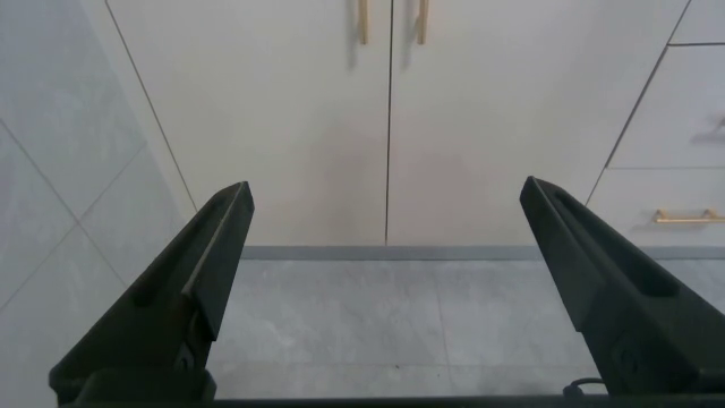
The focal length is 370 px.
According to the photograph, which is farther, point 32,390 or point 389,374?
point 389,374

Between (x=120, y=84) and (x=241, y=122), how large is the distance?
0.655 feet

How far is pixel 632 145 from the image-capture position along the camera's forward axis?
0.660 meters

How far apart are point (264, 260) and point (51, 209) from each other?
0.573 m

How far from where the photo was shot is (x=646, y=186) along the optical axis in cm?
72.5

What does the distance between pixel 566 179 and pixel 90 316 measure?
0.859 meters

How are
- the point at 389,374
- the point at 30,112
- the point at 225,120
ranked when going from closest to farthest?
the point at 30,112 < the point at 225,120 < the point at 389,374

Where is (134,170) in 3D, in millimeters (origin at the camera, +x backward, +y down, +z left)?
(-659, -67, 398)

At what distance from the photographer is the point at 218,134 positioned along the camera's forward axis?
675 mm

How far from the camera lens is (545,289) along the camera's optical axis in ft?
2.980

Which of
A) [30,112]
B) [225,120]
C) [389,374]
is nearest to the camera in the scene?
[30,112]

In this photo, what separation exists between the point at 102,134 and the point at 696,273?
4.285ft

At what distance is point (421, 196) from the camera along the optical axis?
76.6 centimetres

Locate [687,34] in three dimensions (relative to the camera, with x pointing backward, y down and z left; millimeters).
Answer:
(-533, -252, -478)

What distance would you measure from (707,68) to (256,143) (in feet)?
2.439

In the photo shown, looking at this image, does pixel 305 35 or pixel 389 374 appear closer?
pixel 305 35

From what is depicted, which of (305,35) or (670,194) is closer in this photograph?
(305,35)

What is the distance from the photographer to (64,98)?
19.92 inches

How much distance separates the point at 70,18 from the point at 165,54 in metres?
0.120

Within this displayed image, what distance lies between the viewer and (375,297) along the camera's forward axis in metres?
0.927

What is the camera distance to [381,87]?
0.602m

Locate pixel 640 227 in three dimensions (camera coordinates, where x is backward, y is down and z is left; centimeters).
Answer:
(-80.1, 4.1, -61.8)

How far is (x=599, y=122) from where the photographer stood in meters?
0.631
